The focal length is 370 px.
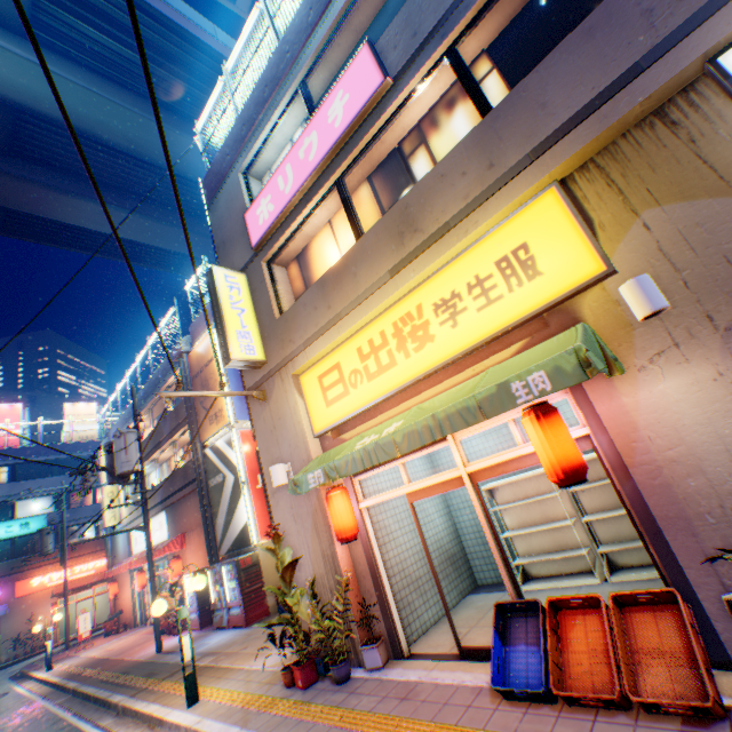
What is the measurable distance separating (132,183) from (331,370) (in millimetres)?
25373

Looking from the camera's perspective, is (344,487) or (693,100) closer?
(693,100)

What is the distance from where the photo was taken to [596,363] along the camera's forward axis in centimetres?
340

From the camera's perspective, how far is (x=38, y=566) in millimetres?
29109

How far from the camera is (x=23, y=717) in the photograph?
35.8 feet

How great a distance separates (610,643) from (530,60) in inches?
294

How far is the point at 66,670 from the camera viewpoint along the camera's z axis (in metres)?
14.8

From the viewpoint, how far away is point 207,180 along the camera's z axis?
435 inches

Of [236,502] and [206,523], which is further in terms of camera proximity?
[206,523]

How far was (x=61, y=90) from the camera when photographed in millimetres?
17359

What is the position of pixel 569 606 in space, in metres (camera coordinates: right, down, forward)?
(2.40, 2.85, 4.33)

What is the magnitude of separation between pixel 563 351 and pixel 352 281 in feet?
13.2

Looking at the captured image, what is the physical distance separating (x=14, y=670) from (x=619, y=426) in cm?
3444

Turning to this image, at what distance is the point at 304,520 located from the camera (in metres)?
7.31

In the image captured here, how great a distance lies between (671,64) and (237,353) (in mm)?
7826

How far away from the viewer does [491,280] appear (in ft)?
16.6

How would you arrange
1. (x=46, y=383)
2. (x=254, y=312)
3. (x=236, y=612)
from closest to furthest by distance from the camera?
(x=254, y=312), (x=236, y=612), (x=46, y=383)

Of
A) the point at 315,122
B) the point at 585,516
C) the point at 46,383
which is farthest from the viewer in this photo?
the point at 46,383

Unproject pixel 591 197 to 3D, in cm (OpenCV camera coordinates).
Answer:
(273, -204, 442)

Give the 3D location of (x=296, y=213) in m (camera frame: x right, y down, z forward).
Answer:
(-1.51, -3.32, 7.97)

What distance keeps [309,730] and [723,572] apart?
17.0ft

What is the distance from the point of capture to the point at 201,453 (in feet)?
52.2

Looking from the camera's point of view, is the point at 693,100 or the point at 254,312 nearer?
the point at 693,100
